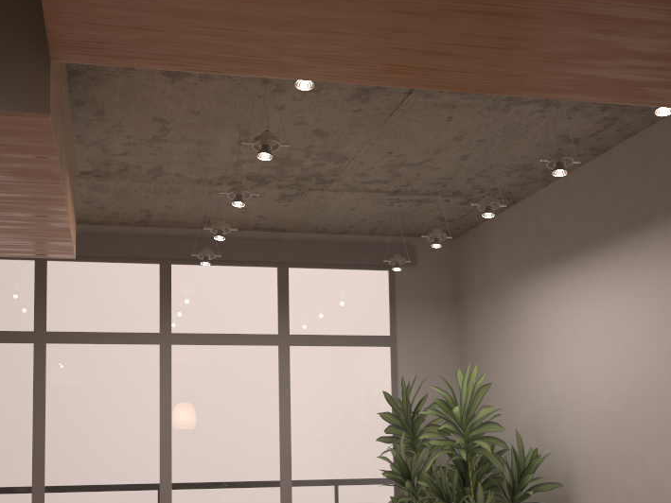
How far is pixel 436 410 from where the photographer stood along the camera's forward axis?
19.0 ft

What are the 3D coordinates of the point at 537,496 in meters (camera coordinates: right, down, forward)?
(1.50, 1.81, 6.11)

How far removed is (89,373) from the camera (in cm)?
670

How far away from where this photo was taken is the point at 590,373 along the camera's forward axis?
5580 mm

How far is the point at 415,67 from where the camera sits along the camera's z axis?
2844 millimetres

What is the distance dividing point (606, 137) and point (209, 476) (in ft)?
13.0

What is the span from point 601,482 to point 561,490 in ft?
1.62

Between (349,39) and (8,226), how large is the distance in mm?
2120

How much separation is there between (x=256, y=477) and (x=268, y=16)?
511 cm

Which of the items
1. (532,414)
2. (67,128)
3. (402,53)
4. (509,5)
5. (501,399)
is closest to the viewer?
(509,5)

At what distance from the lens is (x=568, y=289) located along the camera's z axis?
5.92 m

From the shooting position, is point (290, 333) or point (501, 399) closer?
point (501, 399)

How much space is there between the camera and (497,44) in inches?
107

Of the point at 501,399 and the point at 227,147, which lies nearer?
the point at 227,147

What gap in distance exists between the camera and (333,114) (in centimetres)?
483

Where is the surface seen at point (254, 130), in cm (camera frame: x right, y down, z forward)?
(-48, -70, 503)

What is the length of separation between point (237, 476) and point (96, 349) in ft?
5.21

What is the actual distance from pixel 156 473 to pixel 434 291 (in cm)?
296

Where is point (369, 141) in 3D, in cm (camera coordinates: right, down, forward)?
(20, -66, 527)

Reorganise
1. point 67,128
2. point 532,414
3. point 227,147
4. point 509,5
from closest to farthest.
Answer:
point 509,5, point 67,128, point 227,147, point 532,414

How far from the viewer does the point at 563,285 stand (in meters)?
5.98

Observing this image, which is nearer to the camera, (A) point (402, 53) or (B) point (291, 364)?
(A) point (402, 53)

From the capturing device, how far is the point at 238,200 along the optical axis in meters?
4.78
